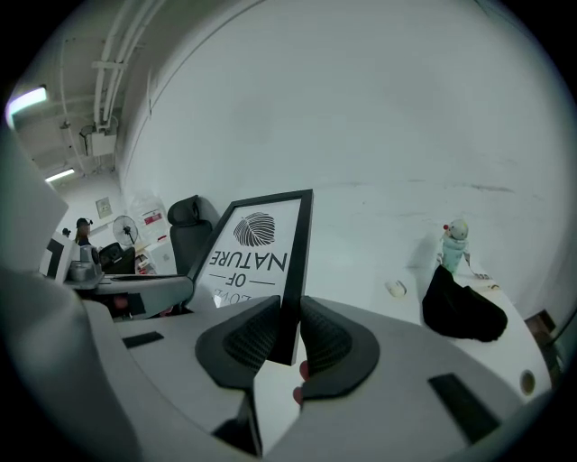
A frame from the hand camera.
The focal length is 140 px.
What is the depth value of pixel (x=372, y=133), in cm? 32.4 centimetres
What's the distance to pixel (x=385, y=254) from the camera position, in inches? 17.5 inches
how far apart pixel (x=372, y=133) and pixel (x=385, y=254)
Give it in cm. 41.8 centimetres
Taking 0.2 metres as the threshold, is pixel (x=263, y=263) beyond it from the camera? No
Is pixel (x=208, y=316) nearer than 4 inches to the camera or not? Yes
